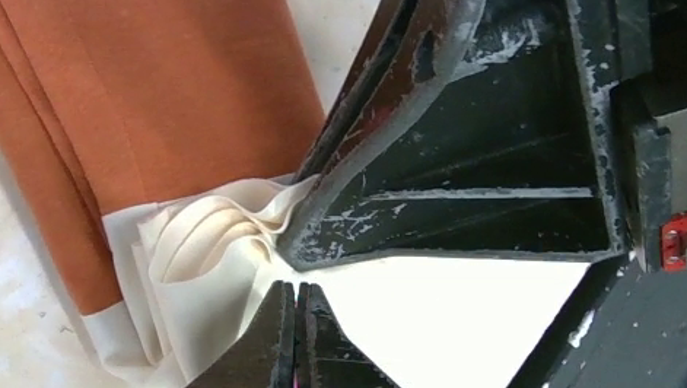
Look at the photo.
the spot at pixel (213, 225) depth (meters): 0.15
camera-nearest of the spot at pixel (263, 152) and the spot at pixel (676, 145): spot at pixel (676, 145)
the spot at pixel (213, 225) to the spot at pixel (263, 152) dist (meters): 0.03
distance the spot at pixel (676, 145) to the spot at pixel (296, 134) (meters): 0.10
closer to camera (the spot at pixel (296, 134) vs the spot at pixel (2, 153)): spot at pixel (2, 153)
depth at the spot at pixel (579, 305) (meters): 0.24
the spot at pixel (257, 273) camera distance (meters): 0.15
